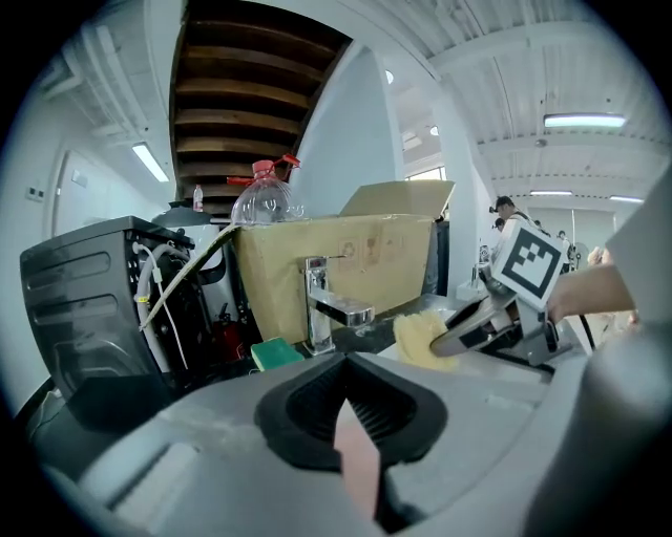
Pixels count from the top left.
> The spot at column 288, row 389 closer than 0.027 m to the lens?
no
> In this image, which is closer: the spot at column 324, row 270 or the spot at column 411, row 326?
spot at column 411, row 326
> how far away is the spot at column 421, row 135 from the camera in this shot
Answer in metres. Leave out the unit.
3.140
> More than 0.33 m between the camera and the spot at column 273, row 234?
no
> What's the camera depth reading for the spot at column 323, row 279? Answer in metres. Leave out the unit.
0.253
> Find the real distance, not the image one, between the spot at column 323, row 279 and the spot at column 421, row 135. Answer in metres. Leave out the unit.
5.125
